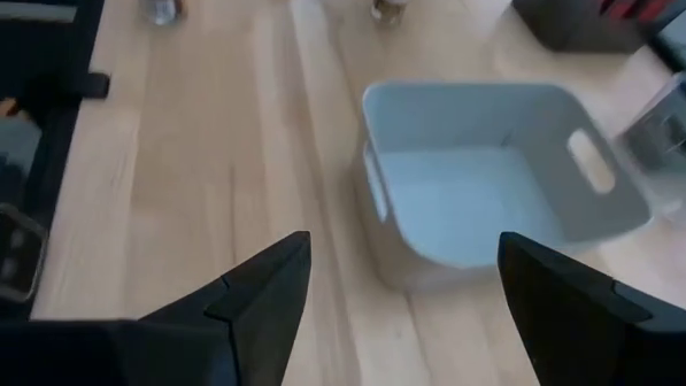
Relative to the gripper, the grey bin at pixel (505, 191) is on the right.
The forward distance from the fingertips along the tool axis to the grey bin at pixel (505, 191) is 8.8 inches.
